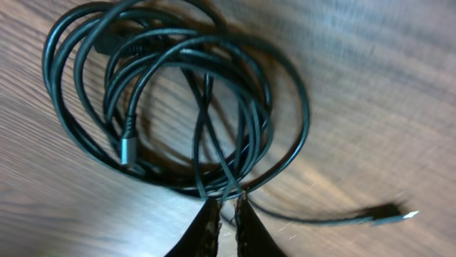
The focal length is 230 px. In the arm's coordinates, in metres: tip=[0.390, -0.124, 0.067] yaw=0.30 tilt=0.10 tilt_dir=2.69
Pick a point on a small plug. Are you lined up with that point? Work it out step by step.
Small plug: pixel (387, 213)
Where the gripper would land: (234, 141)
Error right in the picture ≈ 0.118 m
Error up in the picture ≈ -0.058 m
Picture right, in the arm's axes = (cos(yaw), sin(yaw)) = (cos(0.30), sin(0.30)) = (0.955, 0.296)
Picture up, in the arm's axes = (-sin(yaw), cos(yaw)) = (-0.296, 0.955)
Move = error right × picture right + error up × picture up = 0.118 × (0.955, 0.296) + (-0.058) × (-0.296, 0.955) = (0.130, -0.020) m
Target = tip + move = (0.390, -0.124) + (0.130, -0.020) = (0.520, -0.144) m
Distance to move = √(0.130² + (-0.020)²) = 0.132 m
Lined up (within 0.02 m)? 0.132 ≥ 0.02, so no
